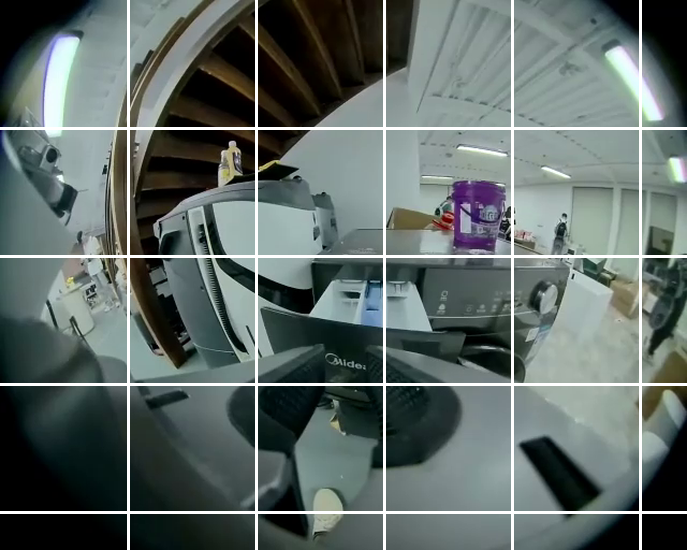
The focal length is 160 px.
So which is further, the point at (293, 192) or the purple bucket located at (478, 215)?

point at (293, 192)

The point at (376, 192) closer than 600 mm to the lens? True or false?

False.

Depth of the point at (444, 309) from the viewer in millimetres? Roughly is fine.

248

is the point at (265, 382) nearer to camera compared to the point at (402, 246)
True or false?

True.

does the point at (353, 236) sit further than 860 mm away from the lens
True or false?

False.

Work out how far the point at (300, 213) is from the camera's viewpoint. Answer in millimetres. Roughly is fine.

528

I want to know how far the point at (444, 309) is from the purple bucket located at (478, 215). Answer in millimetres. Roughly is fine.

306

